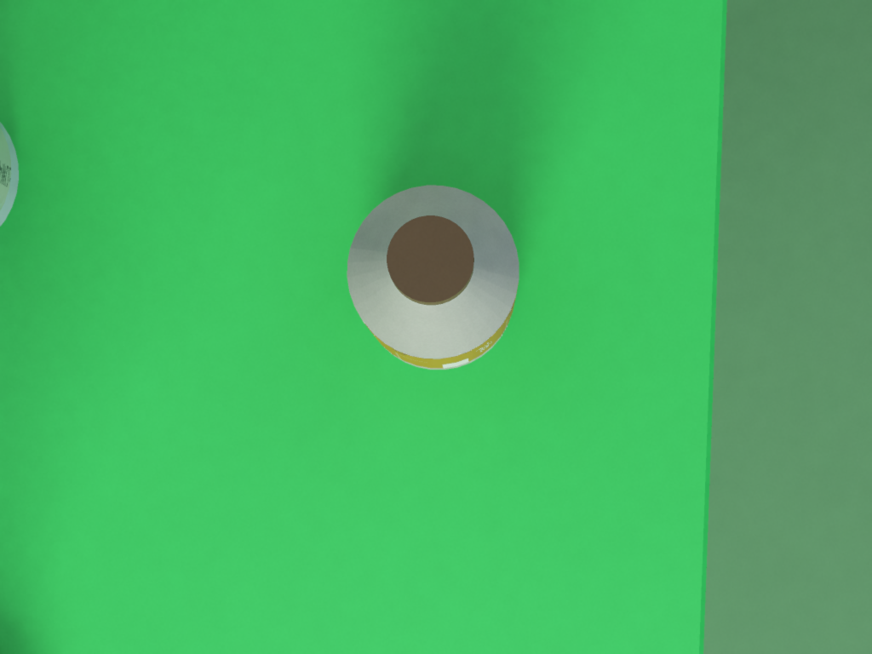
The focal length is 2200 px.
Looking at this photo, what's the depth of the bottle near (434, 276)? Maybe 75.2 cm.
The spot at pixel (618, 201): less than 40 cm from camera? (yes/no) no
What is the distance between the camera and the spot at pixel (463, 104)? Close to 90.5 cm.
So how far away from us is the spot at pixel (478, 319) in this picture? 78.5 cm, roughly.
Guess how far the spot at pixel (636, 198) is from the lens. Looks like 90.1 cm.
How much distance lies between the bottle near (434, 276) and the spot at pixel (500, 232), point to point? Somewhere around 4.9 cm.
